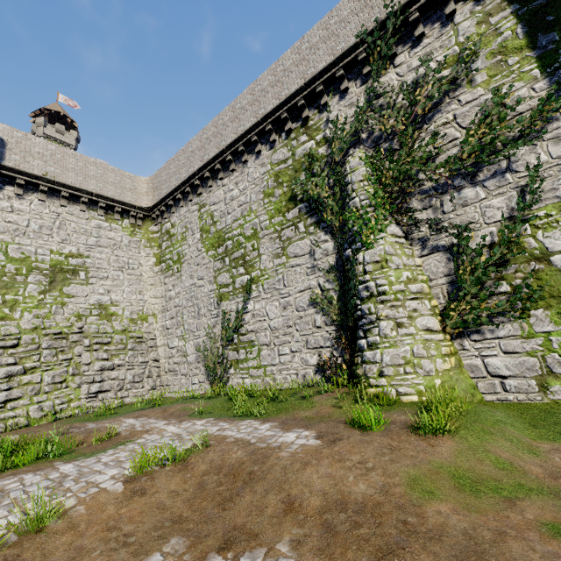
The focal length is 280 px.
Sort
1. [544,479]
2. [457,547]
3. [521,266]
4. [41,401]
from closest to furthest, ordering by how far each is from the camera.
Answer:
[457,547], [544,479], [521,266], [41,401]

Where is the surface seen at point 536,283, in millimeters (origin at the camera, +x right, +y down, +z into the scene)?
(7016, 84, 7676)

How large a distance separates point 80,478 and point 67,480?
9.6 inches

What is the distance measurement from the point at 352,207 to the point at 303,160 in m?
4.06

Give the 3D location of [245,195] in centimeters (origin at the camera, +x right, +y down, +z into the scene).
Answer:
(-187, -462, 1517)

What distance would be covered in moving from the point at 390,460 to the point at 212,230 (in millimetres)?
14463

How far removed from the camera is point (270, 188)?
46.3 feet

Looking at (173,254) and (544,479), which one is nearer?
(544,479)

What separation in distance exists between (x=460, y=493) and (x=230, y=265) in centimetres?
1299

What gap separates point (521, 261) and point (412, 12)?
31.8 feet

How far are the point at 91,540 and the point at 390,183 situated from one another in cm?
1162

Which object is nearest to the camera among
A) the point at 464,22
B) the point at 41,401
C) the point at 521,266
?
the point at 521,266

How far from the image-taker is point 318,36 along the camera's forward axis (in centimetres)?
1258

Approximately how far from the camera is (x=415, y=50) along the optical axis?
1035 cm

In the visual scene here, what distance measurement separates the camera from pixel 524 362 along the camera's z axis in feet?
25.1

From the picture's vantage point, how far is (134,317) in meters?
18.3

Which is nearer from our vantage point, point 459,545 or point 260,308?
point 459,545

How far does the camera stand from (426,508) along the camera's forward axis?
3.92 meters

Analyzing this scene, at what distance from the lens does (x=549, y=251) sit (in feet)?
24.9

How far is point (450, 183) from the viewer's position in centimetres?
877

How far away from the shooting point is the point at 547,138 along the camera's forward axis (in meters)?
7.85

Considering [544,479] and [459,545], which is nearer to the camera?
[459,545]

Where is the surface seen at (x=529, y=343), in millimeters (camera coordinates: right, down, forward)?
(6776, 1709, 7648)
